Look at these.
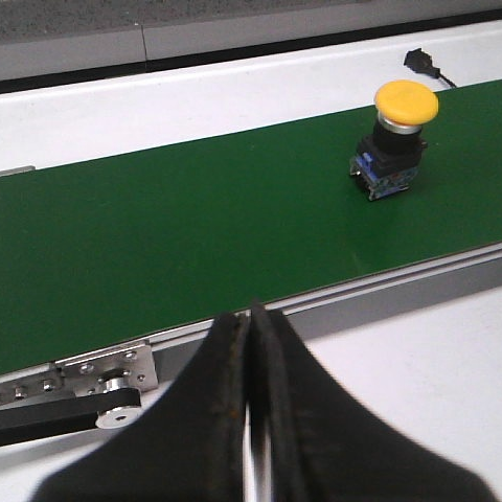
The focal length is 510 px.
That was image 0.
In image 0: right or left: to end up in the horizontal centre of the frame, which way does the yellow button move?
Left.
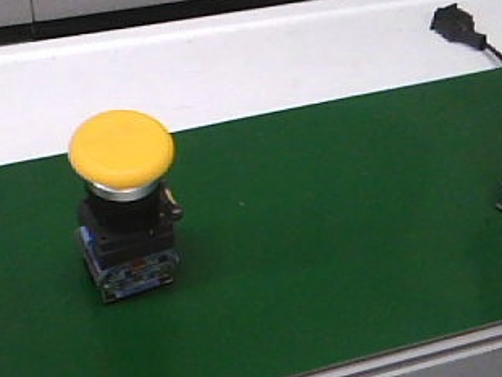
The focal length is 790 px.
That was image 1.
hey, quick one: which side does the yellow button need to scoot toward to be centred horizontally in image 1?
Right.
